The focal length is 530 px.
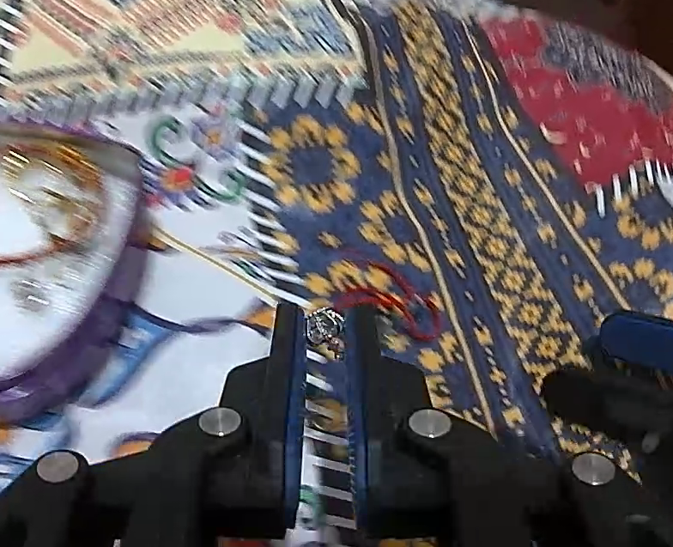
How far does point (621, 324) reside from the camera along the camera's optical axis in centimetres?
16.0

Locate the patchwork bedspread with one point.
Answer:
(499, 185)

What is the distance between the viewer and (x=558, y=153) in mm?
251

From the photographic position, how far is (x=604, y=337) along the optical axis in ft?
0.543

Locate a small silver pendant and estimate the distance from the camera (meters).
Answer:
(324, 322), 0.188 meters

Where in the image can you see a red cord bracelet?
(396, 300)

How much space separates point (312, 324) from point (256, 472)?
107 millimetres

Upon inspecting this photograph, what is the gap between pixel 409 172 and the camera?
243 mm

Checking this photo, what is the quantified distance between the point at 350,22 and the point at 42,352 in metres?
0.214

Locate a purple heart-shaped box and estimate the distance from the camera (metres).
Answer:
(18, 253), 0.144 metres

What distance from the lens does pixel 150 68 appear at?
20.7cm

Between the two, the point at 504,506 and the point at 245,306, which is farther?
the point at 245,306

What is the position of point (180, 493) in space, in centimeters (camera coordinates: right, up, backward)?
(-2.2, -3.3, -7.0)

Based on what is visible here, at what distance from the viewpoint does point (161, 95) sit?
20.8 cm

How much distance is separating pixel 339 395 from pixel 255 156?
10.5 centimetres

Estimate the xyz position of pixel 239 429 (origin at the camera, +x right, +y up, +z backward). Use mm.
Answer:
(-16, -26, -83)

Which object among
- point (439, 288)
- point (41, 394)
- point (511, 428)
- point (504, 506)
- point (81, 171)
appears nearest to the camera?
point (504, 506)

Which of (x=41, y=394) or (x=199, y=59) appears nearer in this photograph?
(x=41, y=394)

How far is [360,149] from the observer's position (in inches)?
9.17

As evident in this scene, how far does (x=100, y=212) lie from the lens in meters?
0.159

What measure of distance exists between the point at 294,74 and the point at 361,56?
0.039 meters
